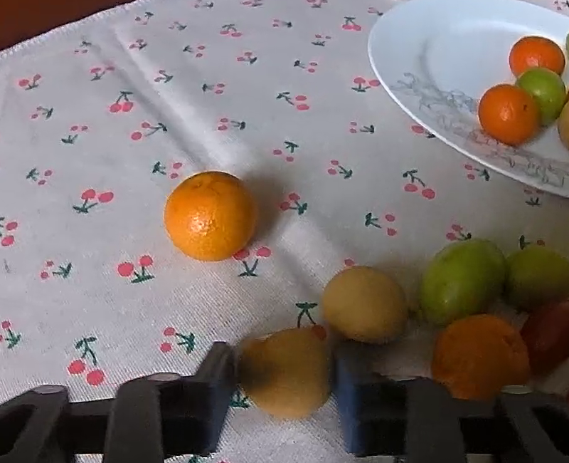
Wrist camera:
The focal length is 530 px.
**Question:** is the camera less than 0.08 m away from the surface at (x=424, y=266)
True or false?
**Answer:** False.

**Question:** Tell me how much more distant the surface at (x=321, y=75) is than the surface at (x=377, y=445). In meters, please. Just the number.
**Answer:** 0.176

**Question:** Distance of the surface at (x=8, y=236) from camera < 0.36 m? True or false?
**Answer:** True.

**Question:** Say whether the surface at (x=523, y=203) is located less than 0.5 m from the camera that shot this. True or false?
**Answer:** True.

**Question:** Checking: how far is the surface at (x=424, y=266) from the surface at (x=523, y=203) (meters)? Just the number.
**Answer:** 0.063

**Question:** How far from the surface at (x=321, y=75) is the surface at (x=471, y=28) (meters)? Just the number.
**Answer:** 0.120

